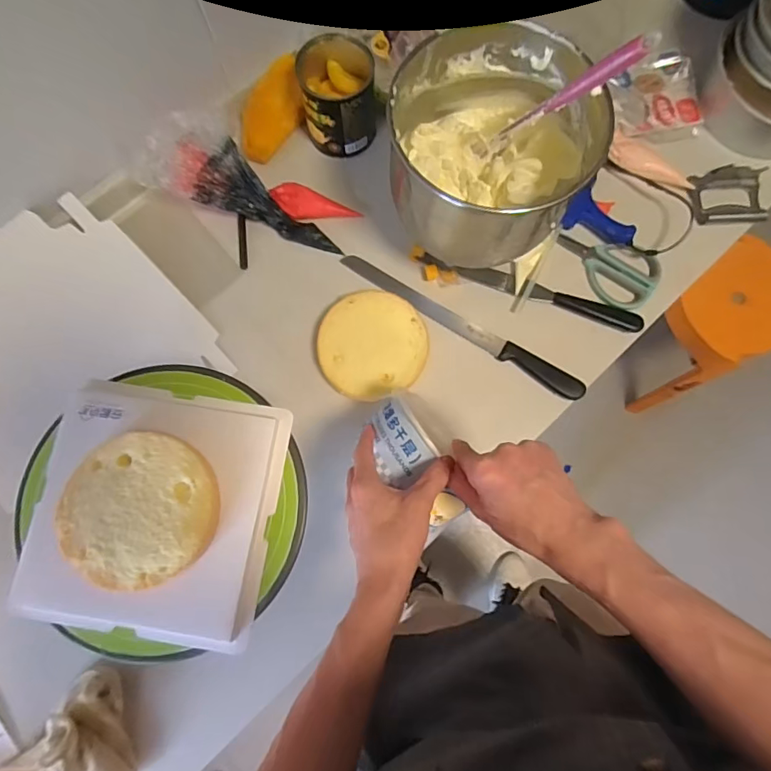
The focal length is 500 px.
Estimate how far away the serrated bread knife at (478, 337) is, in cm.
67.6
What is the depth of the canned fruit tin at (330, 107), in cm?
69.3
